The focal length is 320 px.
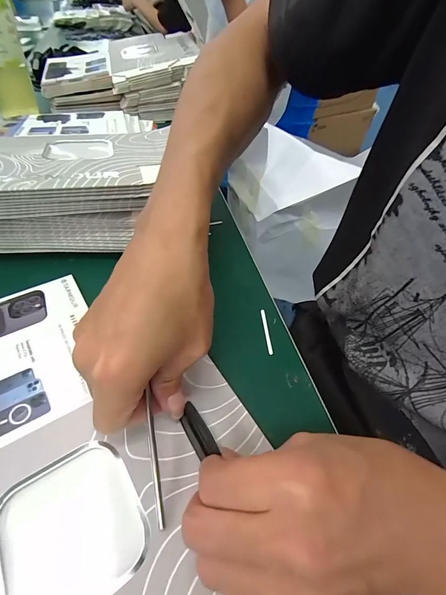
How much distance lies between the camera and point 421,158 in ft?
0.61

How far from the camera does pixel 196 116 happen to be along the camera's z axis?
0.21 metres

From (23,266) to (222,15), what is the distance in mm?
933

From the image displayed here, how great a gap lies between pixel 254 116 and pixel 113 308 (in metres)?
0.19

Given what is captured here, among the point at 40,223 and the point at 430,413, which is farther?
the point at 40,223

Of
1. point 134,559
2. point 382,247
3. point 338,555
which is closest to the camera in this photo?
point 338,555

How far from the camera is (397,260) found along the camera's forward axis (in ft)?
0.73

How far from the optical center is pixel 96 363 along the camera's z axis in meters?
0.16

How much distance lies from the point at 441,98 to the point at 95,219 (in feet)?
0.87

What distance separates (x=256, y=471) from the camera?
14.5 centimetres

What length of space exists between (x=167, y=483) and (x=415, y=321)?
187 millimetres

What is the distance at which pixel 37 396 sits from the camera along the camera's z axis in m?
0.21

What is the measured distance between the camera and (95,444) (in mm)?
196

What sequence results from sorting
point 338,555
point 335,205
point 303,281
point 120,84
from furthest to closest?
1. point 303,281
2. point 335,205
3. point 120,84
4. point 338,555

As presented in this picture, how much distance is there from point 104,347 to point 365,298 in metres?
0.20

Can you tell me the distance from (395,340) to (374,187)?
4.51 inches

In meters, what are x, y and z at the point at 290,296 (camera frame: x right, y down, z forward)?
(0.183, -0.006, 0.884)

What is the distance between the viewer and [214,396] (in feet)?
0.75

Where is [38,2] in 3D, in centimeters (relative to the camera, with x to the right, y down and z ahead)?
(-84.0, -134.5, 129.2)

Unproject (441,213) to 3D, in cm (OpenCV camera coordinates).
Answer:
(11.9, -4.7, 17.9)

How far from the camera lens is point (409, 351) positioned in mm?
240

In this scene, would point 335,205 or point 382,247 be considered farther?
point 335,205

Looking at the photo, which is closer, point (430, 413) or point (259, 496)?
point (259, 496)
